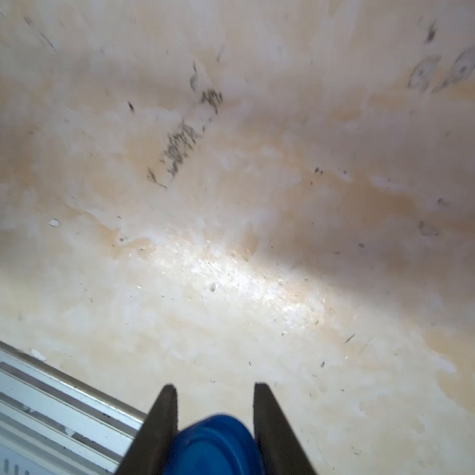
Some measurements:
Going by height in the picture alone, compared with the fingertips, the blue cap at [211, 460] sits lower.
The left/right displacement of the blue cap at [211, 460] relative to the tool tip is 0.2 cm to the left.
